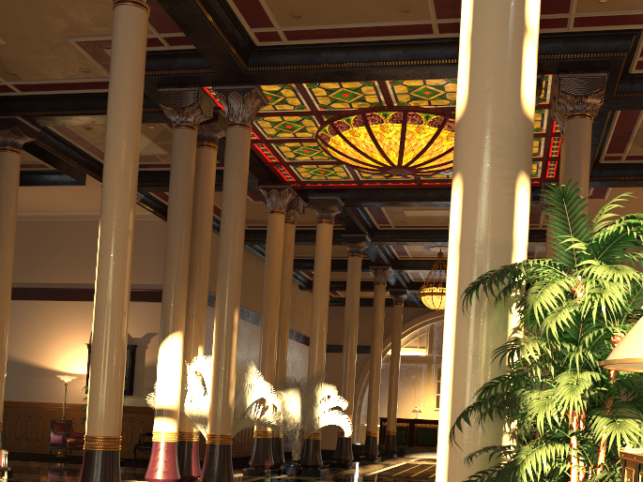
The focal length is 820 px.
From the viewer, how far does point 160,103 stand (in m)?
12.5

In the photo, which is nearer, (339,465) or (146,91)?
(146,91)

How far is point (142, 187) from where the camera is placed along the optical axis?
58.4ft

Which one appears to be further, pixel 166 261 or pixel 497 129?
pixel 166 261

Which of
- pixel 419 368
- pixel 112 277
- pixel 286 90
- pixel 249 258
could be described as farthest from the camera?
pixel 419 368

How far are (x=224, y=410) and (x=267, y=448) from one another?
16.1 feet

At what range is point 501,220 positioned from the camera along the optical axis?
11.6 feet

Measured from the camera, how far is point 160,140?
51.9 feet

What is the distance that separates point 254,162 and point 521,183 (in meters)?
13.0

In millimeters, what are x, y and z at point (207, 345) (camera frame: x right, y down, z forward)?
(-2904, 2690, 21101)

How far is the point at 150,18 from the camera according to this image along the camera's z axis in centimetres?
1125

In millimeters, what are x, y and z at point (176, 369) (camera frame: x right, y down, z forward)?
(-2082, 1853, 11760)

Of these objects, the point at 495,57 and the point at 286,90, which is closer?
the point at 495,57

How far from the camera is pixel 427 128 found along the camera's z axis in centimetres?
1361

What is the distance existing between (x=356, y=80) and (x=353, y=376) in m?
10.0

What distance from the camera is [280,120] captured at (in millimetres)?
14396

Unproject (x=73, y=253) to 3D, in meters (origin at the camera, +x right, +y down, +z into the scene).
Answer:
(-6.46, 0.38, 21.96)

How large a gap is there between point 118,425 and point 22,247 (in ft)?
50.4

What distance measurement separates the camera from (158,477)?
11305 mm

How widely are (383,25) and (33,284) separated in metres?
14.4

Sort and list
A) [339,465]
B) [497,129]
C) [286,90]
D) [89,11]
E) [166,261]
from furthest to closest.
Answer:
1. [339,465]
2. [286,90]
3. [166,261]
4. [89,11]
5. [497,129]

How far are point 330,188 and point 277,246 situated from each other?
1.95m

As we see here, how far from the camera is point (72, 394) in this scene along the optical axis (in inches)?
831
